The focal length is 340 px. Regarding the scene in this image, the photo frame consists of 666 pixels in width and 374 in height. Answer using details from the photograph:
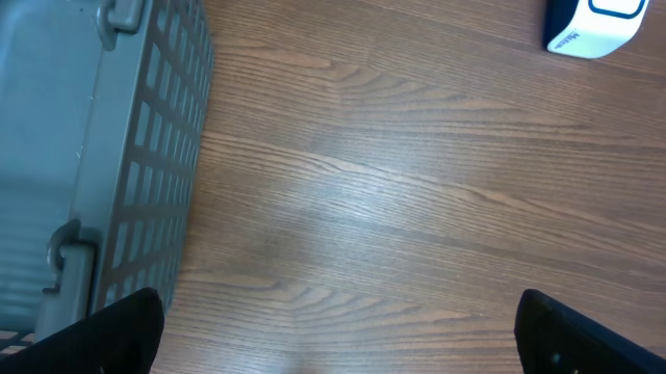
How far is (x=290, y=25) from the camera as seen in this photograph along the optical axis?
430 millimetres

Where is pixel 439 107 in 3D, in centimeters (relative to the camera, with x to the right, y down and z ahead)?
(13.8, -10.7, 44.5)

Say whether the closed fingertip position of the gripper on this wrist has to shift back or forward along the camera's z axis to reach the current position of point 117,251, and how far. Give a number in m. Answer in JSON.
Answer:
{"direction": "forward", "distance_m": 0.093}

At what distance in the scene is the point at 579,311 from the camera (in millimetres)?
451

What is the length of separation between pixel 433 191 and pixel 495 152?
10.3 cm

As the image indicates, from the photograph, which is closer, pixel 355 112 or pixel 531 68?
pixel 355 112

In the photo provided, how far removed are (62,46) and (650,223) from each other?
79.7cm

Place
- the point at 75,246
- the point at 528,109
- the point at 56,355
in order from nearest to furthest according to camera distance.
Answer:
the point at 56,355 → the point at 75,246 → the point at 528,109

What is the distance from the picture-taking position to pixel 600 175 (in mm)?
466

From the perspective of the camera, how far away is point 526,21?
46.7cm

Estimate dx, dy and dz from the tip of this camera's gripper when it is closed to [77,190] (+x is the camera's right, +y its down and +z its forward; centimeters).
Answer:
(-12.6, -3.3, 7.0)

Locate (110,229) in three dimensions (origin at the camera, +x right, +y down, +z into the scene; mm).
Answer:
(-115, 21, 171)

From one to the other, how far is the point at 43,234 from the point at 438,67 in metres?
0.519

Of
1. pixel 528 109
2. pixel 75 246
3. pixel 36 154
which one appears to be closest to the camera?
pixel 75 246

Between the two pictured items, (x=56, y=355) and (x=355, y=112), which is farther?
(x=355, y=112)

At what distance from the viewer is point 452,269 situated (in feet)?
1.425

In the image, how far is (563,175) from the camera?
0.460 m

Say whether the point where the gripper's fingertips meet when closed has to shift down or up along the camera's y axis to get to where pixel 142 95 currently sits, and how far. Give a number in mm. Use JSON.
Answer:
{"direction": "up", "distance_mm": 86}

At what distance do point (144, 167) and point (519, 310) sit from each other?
212 millimetres

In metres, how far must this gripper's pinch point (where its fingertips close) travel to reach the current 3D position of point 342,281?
0.333

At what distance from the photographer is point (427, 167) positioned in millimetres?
438

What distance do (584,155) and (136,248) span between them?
0.543 meters

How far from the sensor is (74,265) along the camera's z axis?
14.9cm

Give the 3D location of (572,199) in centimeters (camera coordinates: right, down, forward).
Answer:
(32.6, 1.6, 45.9)

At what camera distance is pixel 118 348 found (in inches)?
3.11

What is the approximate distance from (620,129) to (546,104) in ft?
0.386

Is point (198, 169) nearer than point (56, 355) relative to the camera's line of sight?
No
